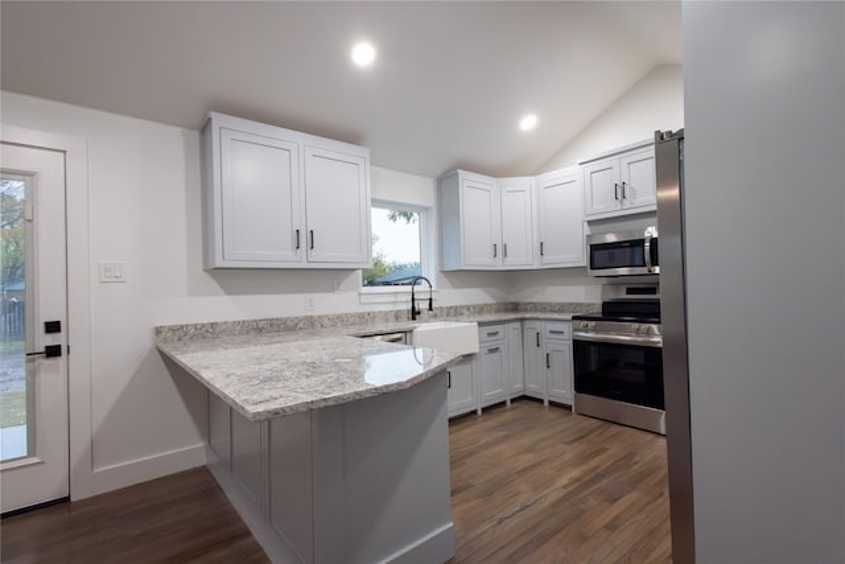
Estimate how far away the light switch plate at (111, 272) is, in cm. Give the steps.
Edge pixels: (98, 272), (126, 272)
Real span: about 16.8 cm
Span in pixels = 126 - 98 = 28 px
Focal length: about 400 px
Depth = focal length * real span / span in pixels = 400 * 16.8 / 28 = 240.0 cm
